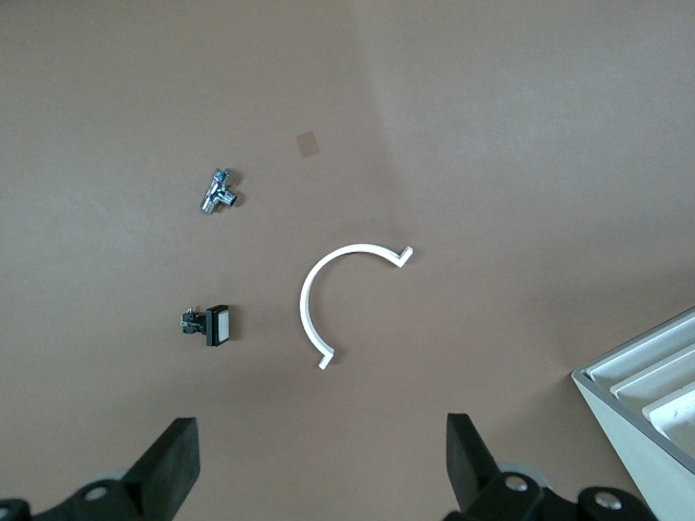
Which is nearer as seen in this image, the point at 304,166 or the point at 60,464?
the point at 304,166

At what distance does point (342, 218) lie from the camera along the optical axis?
555 mm

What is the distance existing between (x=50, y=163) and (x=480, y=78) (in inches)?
22.80

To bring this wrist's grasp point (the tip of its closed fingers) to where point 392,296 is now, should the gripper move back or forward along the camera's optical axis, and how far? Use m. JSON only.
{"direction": "forward", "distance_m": 0.400}

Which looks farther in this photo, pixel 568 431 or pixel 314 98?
pixel 568 431

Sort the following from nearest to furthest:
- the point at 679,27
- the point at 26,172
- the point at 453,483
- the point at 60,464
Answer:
the point at 453,483
the point at 679,27
the point at 26,172
the point at 60,464

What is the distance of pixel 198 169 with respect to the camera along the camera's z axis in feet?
1.825

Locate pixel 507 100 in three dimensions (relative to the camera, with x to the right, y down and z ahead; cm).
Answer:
(19.8, -20.8, 52.8)

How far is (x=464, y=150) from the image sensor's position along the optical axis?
1.764ft

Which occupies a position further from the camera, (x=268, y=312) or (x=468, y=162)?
(x=268, y=312)

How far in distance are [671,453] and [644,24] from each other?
488 millimetres

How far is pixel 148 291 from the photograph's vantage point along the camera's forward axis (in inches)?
22.79

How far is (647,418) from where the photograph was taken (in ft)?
1.375

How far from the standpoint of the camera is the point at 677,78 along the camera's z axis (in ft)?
1.693

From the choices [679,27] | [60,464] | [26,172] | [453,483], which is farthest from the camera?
[60,464]

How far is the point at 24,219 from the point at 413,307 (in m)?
0.547

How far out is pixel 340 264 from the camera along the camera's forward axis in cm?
56.2

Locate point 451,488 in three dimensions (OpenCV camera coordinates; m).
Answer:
(0.142, 0.318, 0.593)

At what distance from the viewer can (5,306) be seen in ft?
1.940

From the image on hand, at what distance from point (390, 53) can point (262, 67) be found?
0.164 m

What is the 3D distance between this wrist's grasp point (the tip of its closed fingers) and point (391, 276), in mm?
405

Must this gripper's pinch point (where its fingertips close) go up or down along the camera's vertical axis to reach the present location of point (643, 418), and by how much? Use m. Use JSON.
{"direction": "down", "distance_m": 0.094}

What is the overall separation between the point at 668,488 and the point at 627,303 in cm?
21.8

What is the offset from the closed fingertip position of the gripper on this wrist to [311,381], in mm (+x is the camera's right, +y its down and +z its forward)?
(-45, 99, 419)

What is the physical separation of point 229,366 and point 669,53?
0.693 meters

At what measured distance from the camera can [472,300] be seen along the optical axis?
1.837ft

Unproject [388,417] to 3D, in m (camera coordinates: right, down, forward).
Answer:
(0.052, 0.212, 0.584)
